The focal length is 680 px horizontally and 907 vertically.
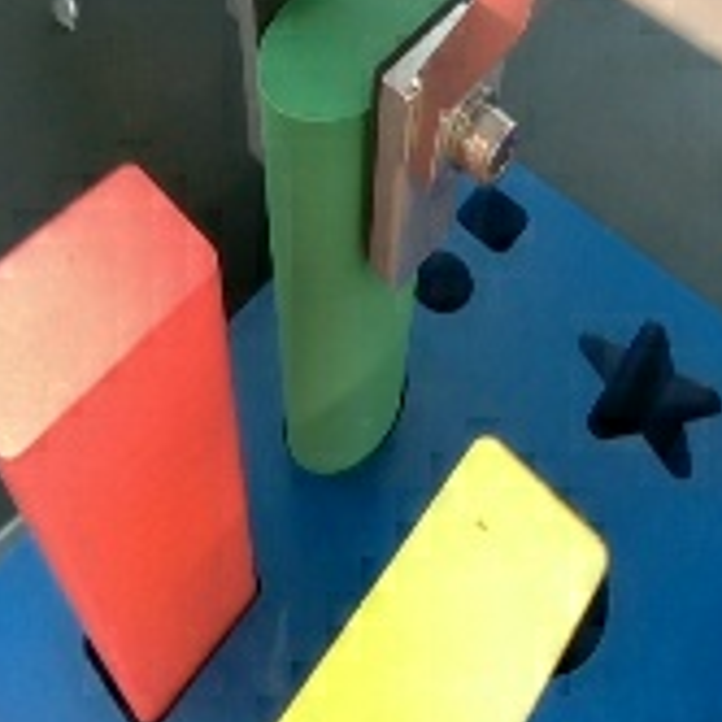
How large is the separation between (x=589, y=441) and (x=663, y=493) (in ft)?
0.077

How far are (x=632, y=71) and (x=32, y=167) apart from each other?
0.825ft

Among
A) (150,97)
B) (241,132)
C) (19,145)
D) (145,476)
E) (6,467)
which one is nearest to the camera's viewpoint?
(6,467)

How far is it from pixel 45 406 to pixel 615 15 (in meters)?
0.294

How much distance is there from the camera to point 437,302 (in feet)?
0.871

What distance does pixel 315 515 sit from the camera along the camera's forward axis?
0.200 m

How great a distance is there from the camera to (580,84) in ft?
1.039

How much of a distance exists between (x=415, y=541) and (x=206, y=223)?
0.200 m

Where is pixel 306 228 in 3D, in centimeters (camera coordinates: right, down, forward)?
(-1.1, -2.0, 13.6)

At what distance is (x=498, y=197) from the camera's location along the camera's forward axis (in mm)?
269

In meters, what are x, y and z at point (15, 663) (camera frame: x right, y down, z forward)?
(-0.091, 0.059, 0.174)

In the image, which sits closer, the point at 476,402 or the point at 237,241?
the point at 476,402

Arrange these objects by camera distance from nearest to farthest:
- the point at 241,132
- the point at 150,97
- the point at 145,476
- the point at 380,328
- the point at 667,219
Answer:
the point at 145,476, the point at 380,328, the point at 150,97, the point at 241,132, the point at 667,219

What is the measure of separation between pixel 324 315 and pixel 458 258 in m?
0.107

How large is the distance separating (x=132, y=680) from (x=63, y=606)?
40 millimetres

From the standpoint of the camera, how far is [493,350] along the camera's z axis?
0.232 m

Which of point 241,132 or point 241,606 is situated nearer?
point 241,606

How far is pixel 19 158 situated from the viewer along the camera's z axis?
0.205 meters

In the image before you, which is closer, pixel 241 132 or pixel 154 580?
pixel 154 580

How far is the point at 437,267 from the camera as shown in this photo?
10.05 inches

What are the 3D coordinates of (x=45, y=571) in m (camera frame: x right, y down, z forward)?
(-0.088, 0.044, 0.185)

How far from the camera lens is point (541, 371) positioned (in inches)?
9.01

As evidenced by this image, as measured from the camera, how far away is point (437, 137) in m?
0.117
